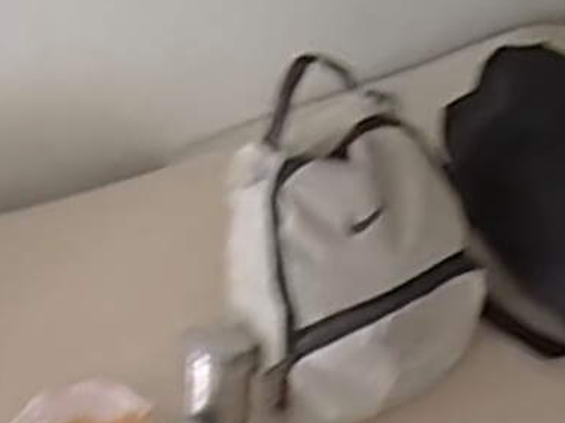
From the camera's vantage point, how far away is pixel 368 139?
3.064ft

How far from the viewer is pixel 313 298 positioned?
938mm

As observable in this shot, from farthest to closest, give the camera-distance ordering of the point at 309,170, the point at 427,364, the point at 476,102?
the point at 476,102 → the point at 427,364 → the point at 309,170

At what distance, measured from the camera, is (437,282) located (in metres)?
0.968

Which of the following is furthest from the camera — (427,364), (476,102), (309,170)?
(476,102)

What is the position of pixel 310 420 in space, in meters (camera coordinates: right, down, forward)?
(0.031, 0.231, 1.104)

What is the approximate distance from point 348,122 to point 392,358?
0.234 m

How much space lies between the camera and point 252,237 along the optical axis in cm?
100.2

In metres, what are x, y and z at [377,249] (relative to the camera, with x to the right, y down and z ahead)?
(0.088, 0.035, 0.924)

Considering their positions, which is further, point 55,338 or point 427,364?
point 55,338

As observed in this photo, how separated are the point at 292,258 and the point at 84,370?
1.606 ft

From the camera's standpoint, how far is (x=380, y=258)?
3.045 ft

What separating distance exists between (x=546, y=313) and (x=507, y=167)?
0.751 ft

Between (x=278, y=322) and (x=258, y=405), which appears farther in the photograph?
(x=258, y=405)

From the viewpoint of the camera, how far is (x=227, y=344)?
1.053 meters

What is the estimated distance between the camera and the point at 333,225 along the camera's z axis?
910mm

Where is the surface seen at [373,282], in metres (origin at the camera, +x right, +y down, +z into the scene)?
(0.085, 0.066, 0.933)

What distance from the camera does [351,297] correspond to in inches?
36.84

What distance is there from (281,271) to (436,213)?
0.524 feet

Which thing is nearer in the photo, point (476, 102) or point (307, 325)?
point (307, 325)

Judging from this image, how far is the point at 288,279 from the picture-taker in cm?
92.6

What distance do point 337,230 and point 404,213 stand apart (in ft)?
0.228

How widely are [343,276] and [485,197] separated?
22.8cm
